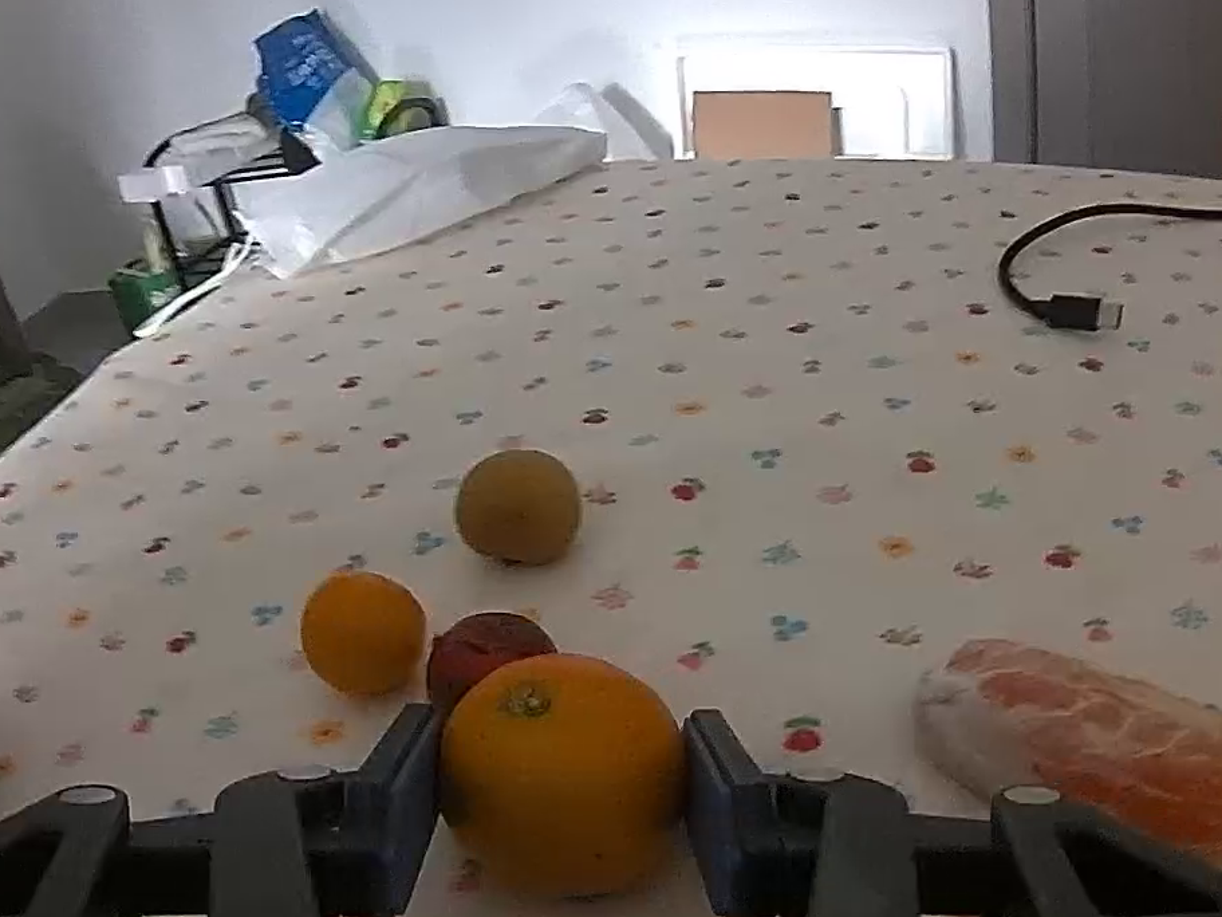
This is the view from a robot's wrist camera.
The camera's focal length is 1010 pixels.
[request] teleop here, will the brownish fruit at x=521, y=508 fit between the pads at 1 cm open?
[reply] No
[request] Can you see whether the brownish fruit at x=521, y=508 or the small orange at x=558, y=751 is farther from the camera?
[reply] I'd go with the brownish fruit.
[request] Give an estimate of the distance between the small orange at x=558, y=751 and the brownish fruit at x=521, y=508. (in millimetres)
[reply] About 106 mm, straight-line.
